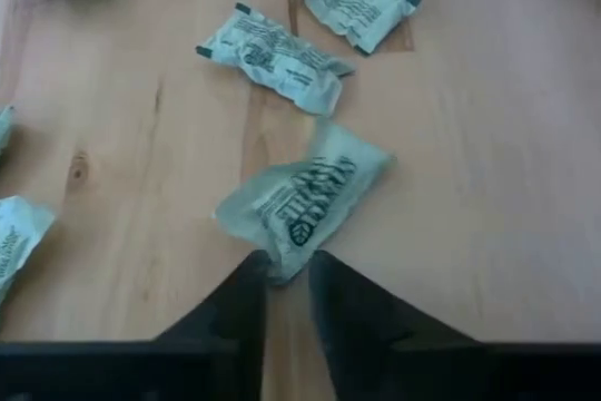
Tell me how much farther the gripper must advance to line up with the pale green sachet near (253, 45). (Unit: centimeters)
~4.5 centimeters
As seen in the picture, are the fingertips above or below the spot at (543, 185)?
below
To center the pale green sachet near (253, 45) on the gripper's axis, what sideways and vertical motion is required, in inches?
left 0.5 inches; up 2.6 inches
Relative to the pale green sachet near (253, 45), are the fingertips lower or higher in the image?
lower
